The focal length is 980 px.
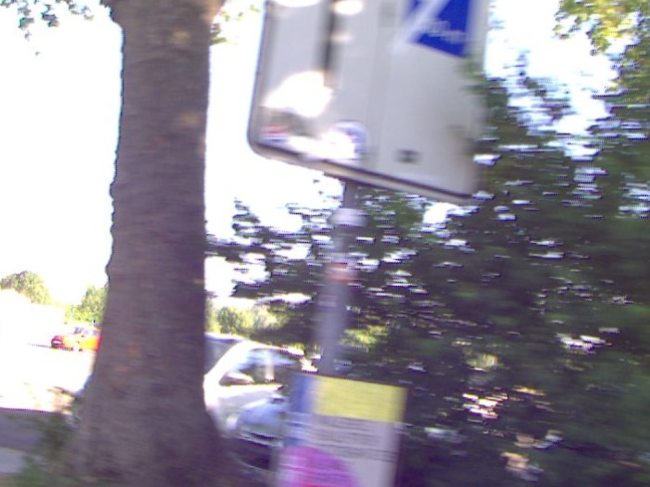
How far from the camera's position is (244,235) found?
6492mm

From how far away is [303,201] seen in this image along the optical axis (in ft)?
23.1

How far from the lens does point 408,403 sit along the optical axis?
6.32 m

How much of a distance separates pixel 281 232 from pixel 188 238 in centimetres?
103

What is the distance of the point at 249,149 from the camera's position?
199 inches

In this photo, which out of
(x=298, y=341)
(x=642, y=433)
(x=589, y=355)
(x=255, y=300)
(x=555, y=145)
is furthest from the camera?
(x=298, y=341)

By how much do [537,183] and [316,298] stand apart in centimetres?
177

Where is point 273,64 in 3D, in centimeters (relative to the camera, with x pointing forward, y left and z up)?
(508, 27, 87)

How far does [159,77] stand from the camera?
21.8ft

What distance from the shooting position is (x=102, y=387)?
21.3 ft

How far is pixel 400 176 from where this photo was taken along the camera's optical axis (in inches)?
216

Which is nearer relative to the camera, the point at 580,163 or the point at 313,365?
the point at 580,163

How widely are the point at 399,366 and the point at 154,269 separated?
188 cm

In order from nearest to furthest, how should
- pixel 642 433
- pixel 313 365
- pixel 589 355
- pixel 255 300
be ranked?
pixel 642 433
pixel 589 355
pixel 255 300
pixel 313 365

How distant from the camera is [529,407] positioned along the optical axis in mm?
5668

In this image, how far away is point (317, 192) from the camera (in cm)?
629

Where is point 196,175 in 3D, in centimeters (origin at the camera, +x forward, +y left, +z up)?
(670, 88, 44)

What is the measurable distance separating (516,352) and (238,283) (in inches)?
73.3

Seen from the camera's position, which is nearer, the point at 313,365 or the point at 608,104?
the point at 608,104

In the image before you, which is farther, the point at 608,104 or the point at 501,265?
the point at 501,265

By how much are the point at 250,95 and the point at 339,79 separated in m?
0.65

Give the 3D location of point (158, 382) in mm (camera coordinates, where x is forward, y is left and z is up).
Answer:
(6369, 1098, -886)

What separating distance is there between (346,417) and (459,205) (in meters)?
1.41
